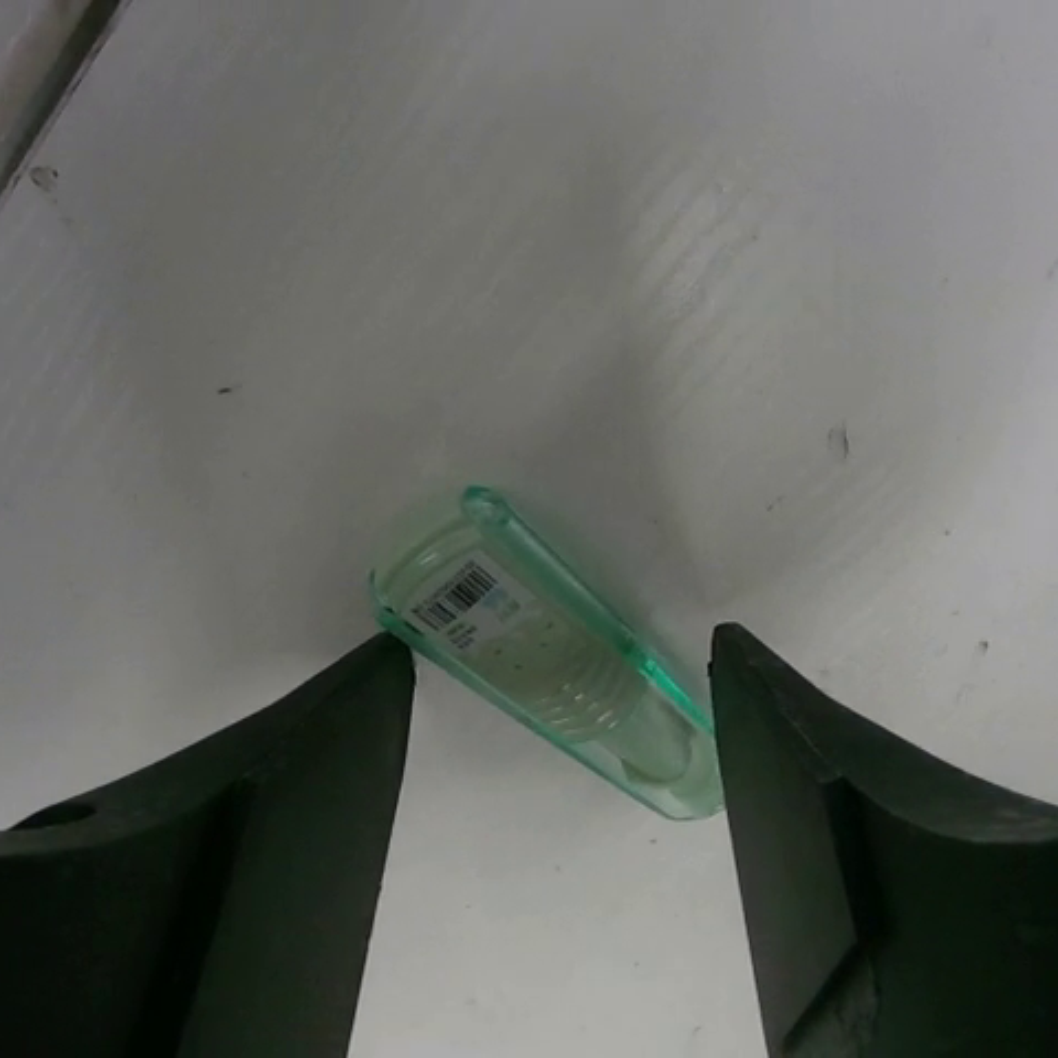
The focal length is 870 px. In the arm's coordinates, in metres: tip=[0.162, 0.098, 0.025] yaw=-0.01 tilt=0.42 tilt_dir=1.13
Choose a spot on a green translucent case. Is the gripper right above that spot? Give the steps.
Green translucent case: at (554, 651)
Going straight down, the gripper lands at: (559, 646)
Gap right in the picture ≈ -0.001 m
Gap up in the picture ≈ -0.001 m
Picture right, in the arm's axes = (cos(yaw), sin(yaw)) = (cos(-0.01), sin(-0.01)) = (1.000, -0.010)
Picture up, in the arm's axes = (-sin(yaw), cos(yaw)) = (0.010, 1.000)
Move = gap right · picture right + gap up · picture up = -0.001 · (1.000, -0.010) + (-0.001) · (0.010, 1.000) = (-0.001, -0.001) m
New position = tip + move = (0.162, 0.098) + (-0.001, -0.001) = (0.161, 0.097) m
Length of the move = √((-0.001)² + (-0.001)²) = 0.001 m
Lined up (within 0.02 m)? 0.001 < 0.02, so yes
